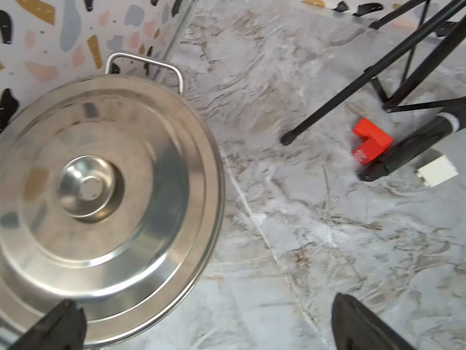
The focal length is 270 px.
Query: Is the lid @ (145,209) beyond where the jaws end up after a 300 mm advance along their pointing direction? True or false?
Result: False.
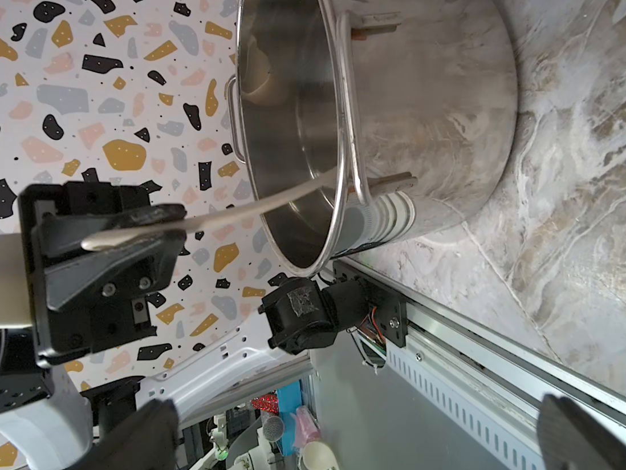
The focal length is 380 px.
Query: Is the large shiny steel pot @ (439,96) beyond where the jaws end up after a 100 mm advance along their pointing direction? True or false?
Result: True.
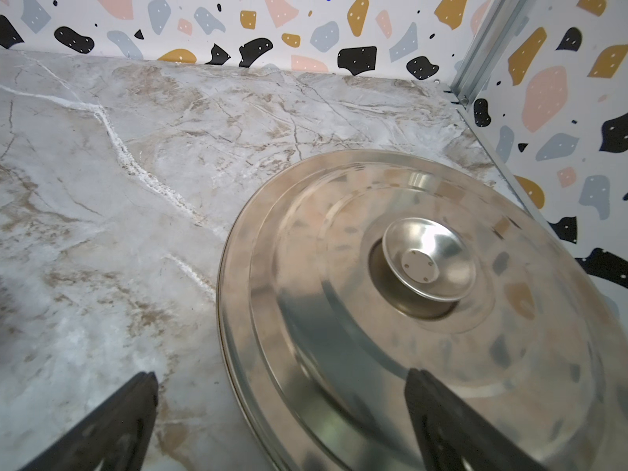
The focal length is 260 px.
Query: Is the lid @ (320,326) beyond where the jaws end up after a 100 mm advance along their pointing direction? True or false?
Result: False.
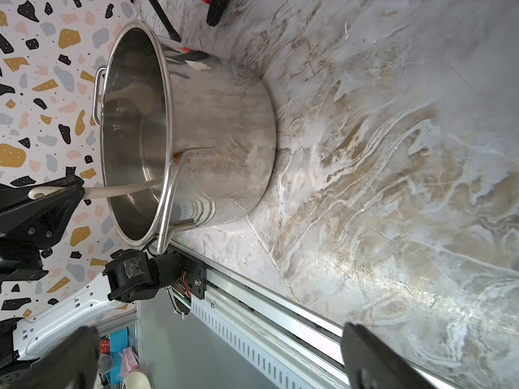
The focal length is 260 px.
Query: Is the shiny steel pot @ (219,122) beyond where the jaws end up after a 330 mm advance along their pointing direction? True or false?
Result: False.
